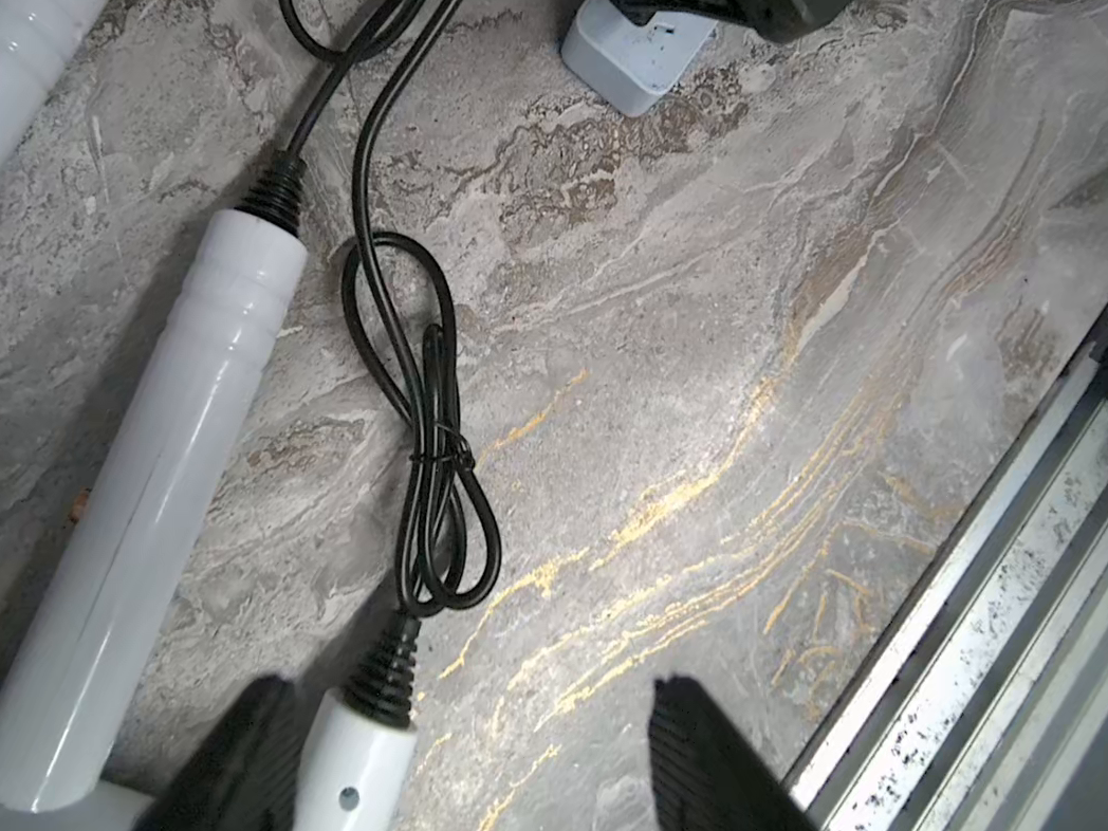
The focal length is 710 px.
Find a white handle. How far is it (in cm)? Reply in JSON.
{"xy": [54, 721], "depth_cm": 19.3}
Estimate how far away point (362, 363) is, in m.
0.257
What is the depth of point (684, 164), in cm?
28.6
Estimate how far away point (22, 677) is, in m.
0.196
